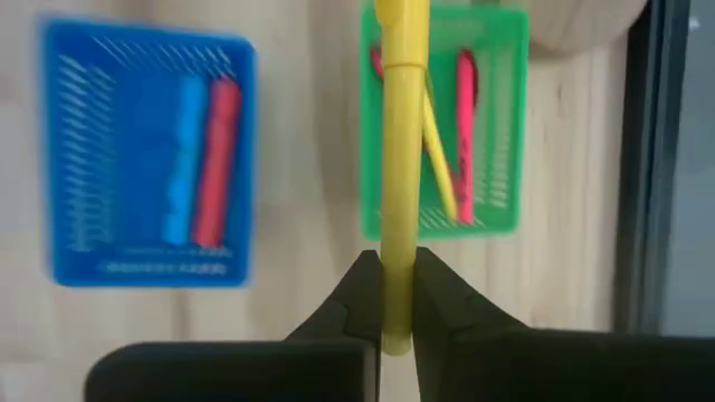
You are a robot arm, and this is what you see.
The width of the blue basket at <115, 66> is 0.11 m.
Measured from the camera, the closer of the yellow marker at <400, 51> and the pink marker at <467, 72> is the yellow marker.
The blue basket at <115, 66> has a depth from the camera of 0.24 m.
